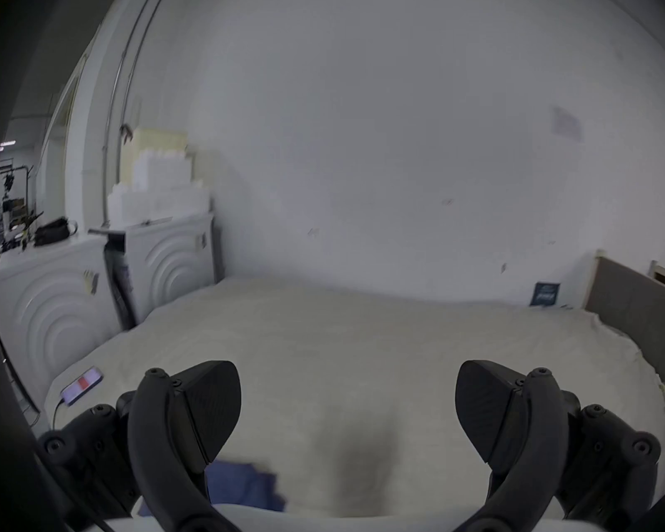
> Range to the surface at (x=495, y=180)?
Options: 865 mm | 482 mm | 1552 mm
865 mm
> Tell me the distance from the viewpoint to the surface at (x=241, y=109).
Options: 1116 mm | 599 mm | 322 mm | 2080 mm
1116 mm
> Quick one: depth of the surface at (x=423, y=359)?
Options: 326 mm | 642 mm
642 mm
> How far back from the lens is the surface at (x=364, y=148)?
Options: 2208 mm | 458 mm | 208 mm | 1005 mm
1005 mm
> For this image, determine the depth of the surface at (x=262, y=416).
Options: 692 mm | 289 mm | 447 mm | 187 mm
447 mm
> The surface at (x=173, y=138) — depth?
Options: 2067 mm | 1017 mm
1017 mm
